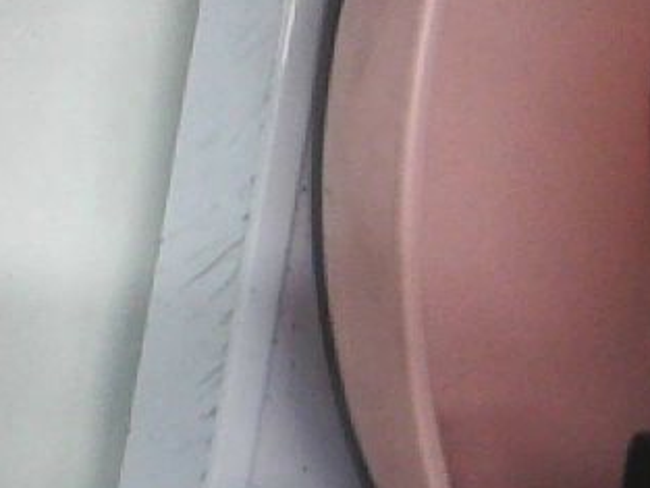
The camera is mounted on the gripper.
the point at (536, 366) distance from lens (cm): 19.6
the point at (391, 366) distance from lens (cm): 13.4
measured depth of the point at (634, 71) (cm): 20.0
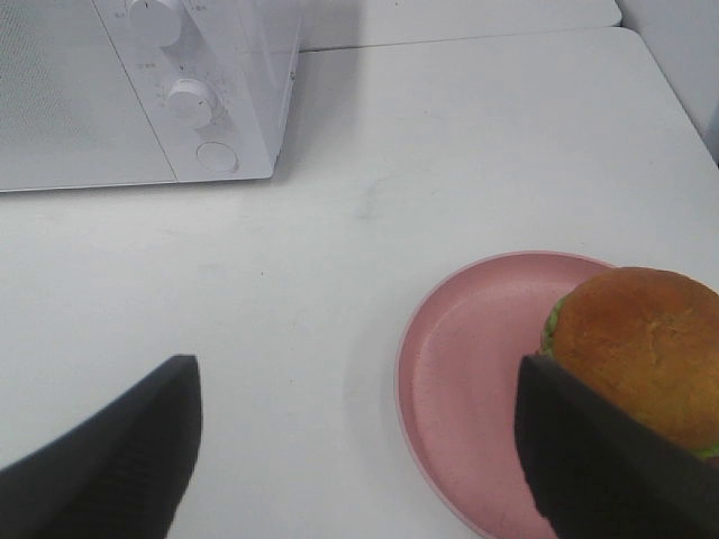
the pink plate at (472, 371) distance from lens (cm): 39.1
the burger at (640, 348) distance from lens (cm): 29.1
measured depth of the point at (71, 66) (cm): 44.1
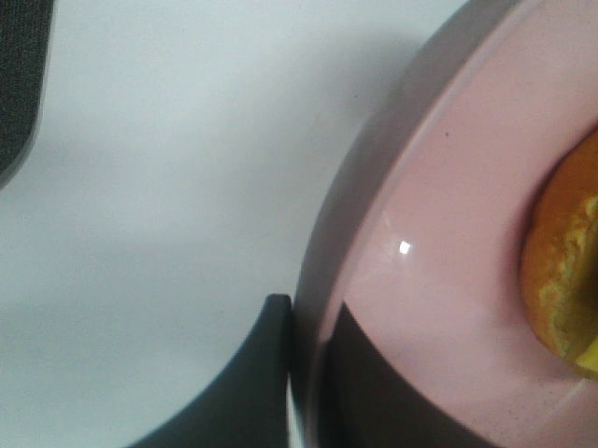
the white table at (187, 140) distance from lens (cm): 19.3
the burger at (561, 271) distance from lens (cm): 12.8
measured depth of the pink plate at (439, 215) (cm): 11.8
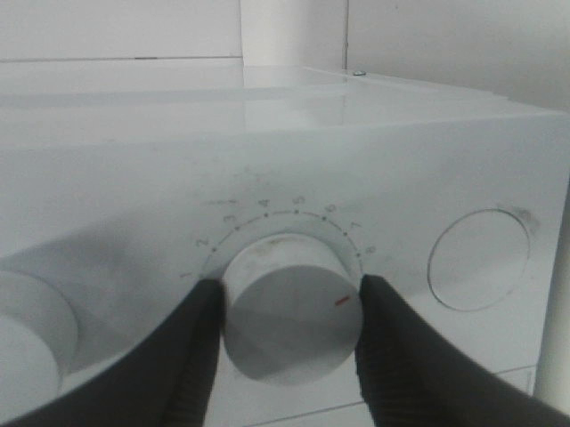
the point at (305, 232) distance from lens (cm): 12.4
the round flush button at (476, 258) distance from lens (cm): 13.9
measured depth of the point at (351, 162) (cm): 12.1
